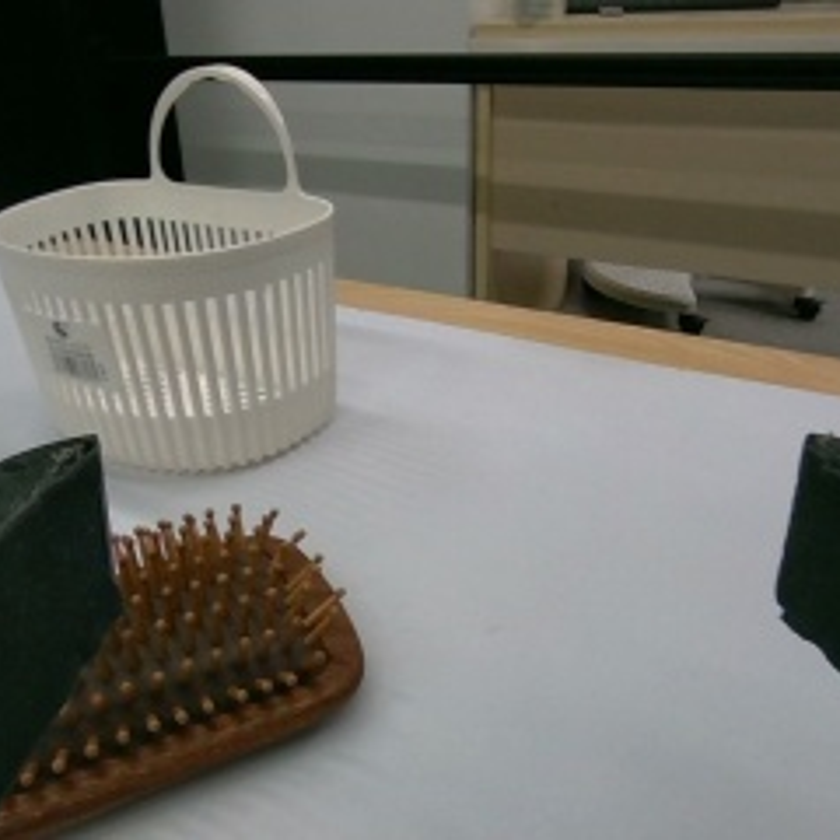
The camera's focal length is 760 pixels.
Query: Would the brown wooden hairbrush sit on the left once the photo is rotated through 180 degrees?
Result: no
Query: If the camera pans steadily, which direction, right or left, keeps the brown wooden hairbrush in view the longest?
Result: left
